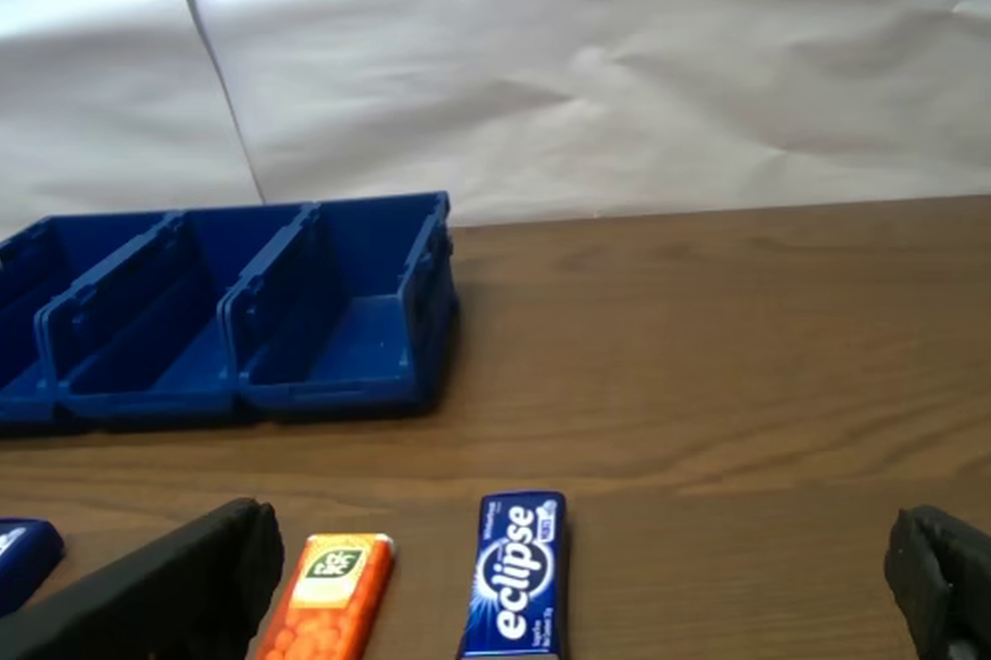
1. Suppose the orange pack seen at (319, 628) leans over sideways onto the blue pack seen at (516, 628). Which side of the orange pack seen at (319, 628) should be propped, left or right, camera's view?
right
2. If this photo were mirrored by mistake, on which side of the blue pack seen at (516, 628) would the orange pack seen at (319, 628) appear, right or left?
right
